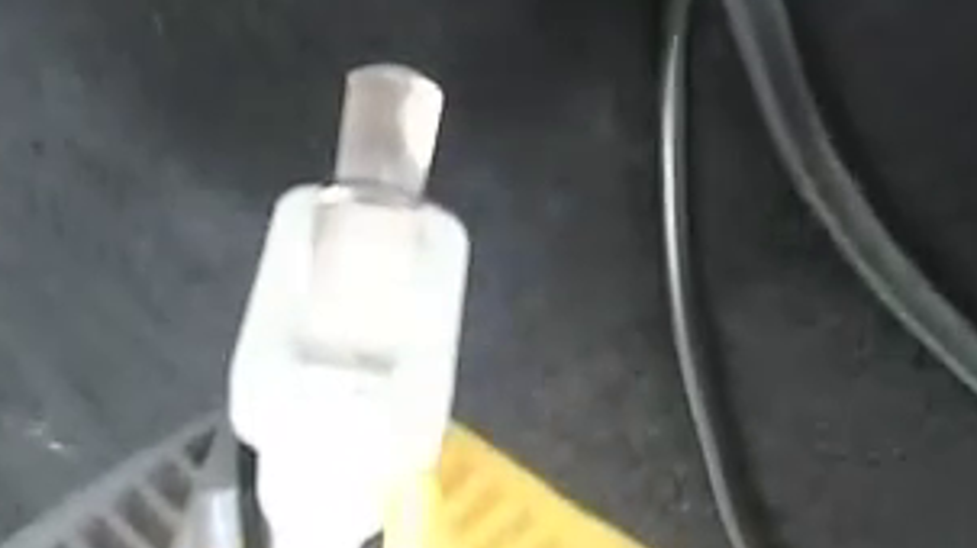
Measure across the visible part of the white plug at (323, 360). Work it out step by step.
True size ~ 1.6 cm
Endpoints: (237, 348), (451, 379)
Size in pixels = sqrt((451 - 237)**2 + (379 - 348)**2) = 216 px
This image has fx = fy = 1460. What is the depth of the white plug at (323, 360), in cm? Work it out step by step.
Depth = focal length * true size / size in pixels = 1460 * 1.6 / 216 = 10.8 cm
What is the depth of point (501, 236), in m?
0.14
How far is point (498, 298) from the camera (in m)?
0.14
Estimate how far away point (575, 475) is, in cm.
15.3
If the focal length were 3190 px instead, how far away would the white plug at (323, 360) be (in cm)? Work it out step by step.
Depth = focal length * true size / size in pixels = 3190 * 1.6 / 216 = 23.6 cm
